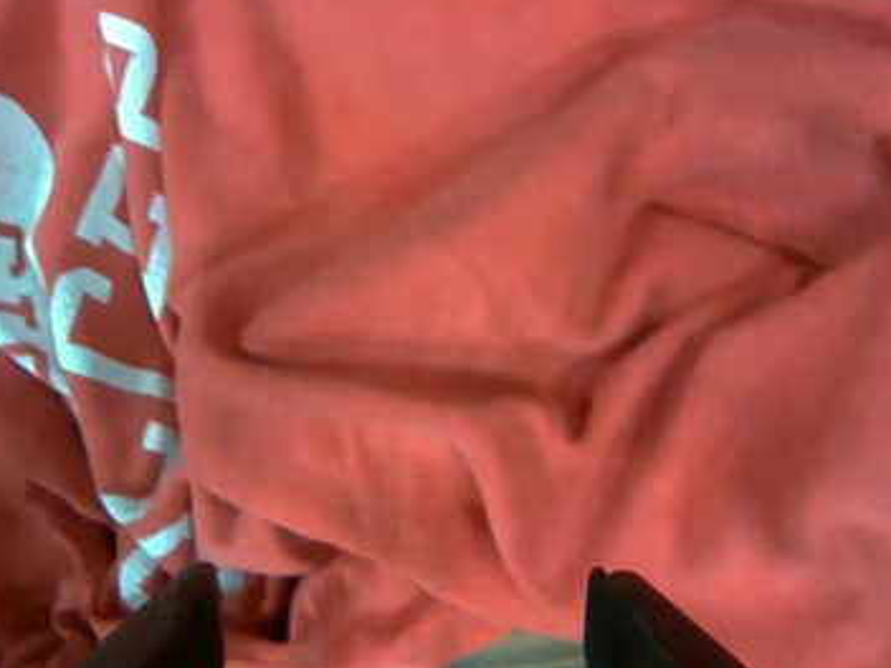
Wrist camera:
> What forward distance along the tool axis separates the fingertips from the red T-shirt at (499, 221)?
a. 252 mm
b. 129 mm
b. 129 mm
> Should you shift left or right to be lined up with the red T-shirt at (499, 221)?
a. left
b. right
b. right
